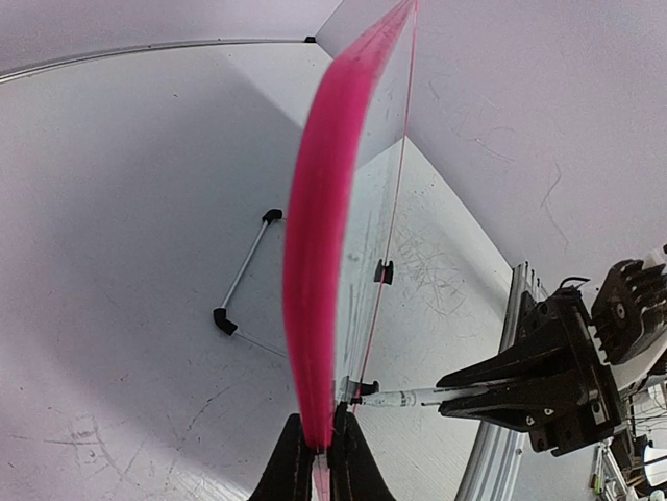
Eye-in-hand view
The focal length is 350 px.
Q: Which way to the marker located at (422,397) from the tool tip, left or right?
A: right
Q: How far ahead of your fingertips is the marker located at (422,397), counting only the way the gripper faces? Report lengths in mm.
A: 59 mm
